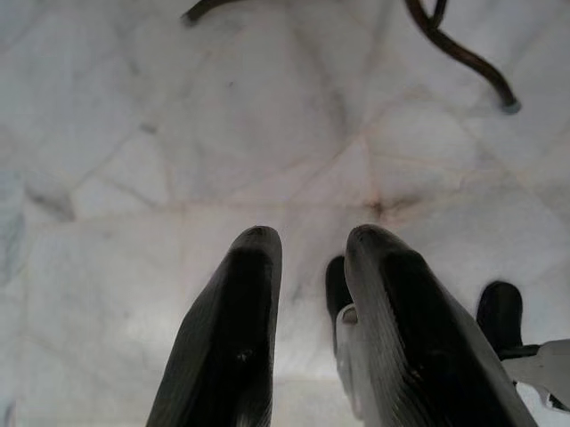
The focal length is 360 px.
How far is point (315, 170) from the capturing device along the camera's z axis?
0.663 metres

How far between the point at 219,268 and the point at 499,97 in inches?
29.04

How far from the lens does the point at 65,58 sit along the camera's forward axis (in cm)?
83.3

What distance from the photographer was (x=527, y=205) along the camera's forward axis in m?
0.636

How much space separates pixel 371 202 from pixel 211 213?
294 millimetres

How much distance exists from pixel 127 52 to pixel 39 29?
0.775ft

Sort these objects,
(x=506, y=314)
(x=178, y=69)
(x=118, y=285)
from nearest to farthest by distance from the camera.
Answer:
(x=506, y=314)
(x=118, y=285)
(x=178, y=69)

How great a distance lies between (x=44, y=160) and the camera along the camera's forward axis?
74.7 centimetres

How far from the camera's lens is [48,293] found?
683mm

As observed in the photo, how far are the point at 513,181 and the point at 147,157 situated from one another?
2.231 ft

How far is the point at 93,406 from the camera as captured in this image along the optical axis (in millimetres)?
666

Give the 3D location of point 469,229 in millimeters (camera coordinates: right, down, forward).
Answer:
(326, 27, 640)

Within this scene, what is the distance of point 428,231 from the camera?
25.34 inches

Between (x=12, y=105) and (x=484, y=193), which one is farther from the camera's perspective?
(x=12, y=105)

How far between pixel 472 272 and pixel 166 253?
0.553 meters

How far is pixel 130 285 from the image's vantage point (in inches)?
26.50

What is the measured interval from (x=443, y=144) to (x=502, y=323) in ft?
1.064

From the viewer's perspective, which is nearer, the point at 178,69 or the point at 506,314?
the point at 506,314

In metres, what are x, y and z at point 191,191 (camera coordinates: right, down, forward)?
(-0.178, -0.042, 0.675)

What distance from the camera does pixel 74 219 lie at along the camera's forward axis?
27.26 inches

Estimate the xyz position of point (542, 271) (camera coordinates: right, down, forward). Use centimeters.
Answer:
(44.8, 10.1, 62.7)

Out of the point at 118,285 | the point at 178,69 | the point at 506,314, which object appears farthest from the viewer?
the point at 178,69

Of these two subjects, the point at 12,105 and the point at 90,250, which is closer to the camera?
the point at 90,250
